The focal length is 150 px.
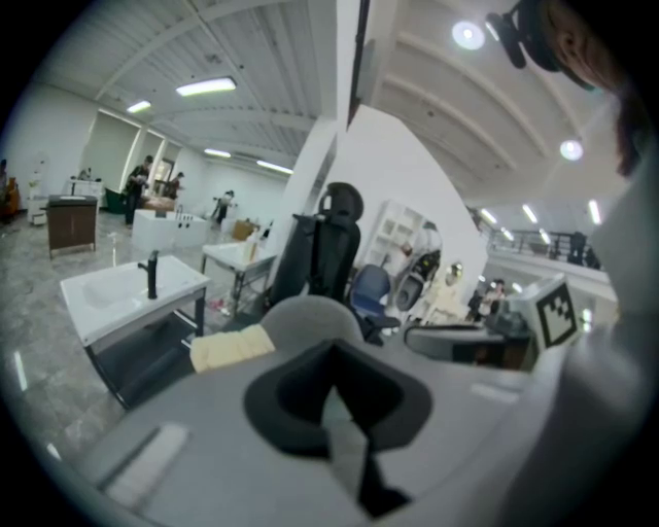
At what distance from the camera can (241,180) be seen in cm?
441.9

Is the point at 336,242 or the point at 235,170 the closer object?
the point at 336,242

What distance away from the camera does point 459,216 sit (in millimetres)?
2553

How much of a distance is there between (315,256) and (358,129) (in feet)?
9.333

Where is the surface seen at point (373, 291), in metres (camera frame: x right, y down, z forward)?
(0.486, 0.321, 1.724)

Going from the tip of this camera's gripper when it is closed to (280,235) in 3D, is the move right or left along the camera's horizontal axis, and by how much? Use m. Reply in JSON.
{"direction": "left", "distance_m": 0.592}

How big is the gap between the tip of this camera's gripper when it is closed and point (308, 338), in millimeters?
309

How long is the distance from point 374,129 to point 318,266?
117.97 inches

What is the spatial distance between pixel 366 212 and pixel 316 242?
188.9 centimetres

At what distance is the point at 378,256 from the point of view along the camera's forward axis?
100.94 inches

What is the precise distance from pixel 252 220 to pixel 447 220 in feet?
17.601

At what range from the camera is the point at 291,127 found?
195.8 cm

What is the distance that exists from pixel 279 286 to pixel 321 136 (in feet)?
6.012

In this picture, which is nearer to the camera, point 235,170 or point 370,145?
point 370,145

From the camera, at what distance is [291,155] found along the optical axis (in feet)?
11.691

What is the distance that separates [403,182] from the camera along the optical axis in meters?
2.450

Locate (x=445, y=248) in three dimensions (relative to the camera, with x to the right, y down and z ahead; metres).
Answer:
(2.248, -0.300, 2.640)

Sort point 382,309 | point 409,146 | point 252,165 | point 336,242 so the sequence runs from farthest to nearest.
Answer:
point 252,165 > point 409,146 > point 382,309 > point 336,242

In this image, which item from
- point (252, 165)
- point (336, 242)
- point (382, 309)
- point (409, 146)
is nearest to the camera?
point (336, 242)

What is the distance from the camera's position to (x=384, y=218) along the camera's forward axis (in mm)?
2398

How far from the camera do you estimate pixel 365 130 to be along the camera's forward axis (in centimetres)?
229.8

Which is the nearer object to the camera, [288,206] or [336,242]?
[336,242]

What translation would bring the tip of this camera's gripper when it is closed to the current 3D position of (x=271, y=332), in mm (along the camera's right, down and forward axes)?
(-141, 102, 208)

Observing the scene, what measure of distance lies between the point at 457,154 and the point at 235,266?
7647 millimetres

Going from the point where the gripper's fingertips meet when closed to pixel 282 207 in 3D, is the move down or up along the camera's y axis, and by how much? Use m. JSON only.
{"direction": "up", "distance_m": 0.711}

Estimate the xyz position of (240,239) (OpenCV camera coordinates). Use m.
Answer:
(-2.799, -0.763, 4.399)

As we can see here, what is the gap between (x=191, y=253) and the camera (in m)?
2.366
